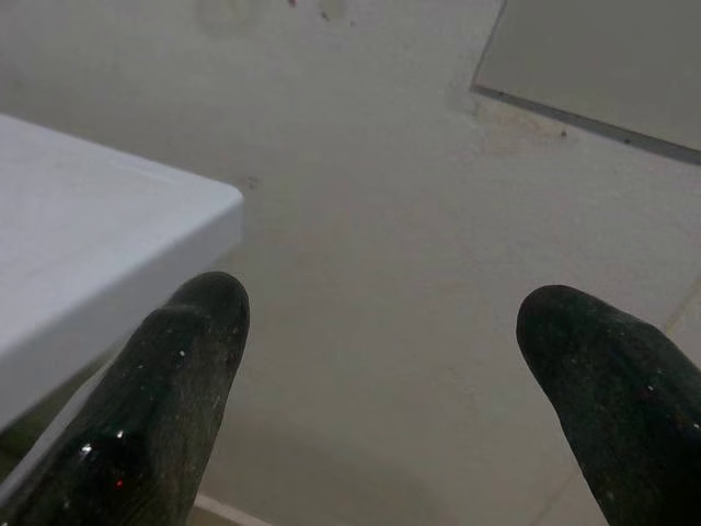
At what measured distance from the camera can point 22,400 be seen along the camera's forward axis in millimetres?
211

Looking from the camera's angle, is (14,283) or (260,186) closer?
(14,283)

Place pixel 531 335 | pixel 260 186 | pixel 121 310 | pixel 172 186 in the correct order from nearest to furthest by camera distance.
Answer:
pixel 531 335 < pixel 121 310 < pixel 172 186 < pixel 260 186

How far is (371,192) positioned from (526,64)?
0.587ft

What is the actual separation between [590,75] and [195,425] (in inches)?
16.12

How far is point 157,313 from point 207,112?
43.9cm

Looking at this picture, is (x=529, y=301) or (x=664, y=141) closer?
(x=529, y=301)

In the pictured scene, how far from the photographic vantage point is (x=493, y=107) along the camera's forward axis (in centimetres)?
39.7

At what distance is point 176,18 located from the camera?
435 mm

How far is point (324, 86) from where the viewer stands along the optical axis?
1.401 ft

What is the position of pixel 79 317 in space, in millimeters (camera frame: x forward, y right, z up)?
(230, -143, -29)

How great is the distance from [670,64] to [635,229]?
5.46 inches

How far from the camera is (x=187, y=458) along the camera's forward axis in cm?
6.9

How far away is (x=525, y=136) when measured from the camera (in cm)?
39.9

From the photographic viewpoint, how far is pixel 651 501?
6.3 centimetres

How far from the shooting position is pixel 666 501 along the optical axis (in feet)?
0.199

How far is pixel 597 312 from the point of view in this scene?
0.081 metres

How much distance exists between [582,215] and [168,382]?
16.87 inches

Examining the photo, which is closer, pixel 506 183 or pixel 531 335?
pixel 531 335

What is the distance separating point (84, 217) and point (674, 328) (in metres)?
0.520

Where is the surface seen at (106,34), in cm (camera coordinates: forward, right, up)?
(45.8, -25.6, 23.5)

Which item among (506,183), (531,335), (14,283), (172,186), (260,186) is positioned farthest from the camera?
(260,186)

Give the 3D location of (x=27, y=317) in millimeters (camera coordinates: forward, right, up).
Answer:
(210, -155, -26)
